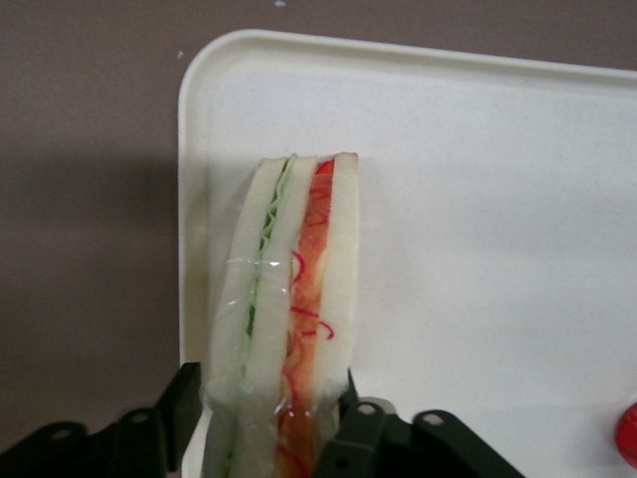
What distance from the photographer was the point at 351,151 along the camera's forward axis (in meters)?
0.193

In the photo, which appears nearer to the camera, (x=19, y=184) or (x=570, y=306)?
(x=19, y=184)

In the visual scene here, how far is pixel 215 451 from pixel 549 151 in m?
0.206

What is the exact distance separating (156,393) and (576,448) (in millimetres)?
259

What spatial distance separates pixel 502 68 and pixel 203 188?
0.159 meters

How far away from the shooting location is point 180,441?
11.6cm

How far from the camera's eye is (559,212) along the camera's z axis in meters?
0.208

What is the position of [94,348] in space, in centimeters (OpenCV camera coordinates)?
(-12.3, 5.6, 20.7)

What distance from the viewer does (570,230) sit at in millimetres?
211

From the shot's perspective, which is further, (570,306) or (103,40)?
(570,306)

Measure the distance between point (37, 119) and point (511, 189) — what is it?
0.776ft

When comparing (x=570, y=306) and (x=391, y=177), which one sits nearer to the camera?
(x=391, y=177)

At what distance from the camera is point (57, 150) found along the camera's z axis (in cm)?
18.4

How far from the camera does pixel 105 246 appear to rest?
0.642 feet

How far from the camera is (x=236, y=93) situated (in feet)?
0.600

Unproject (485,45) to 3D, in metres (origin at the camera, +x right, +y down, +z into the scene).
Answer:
(0.080, -0.097, 0.187)

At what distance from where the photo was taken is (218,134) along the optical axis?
0.611 ft

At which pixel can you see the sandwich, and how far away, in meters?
(289, 310), 0.128 meters
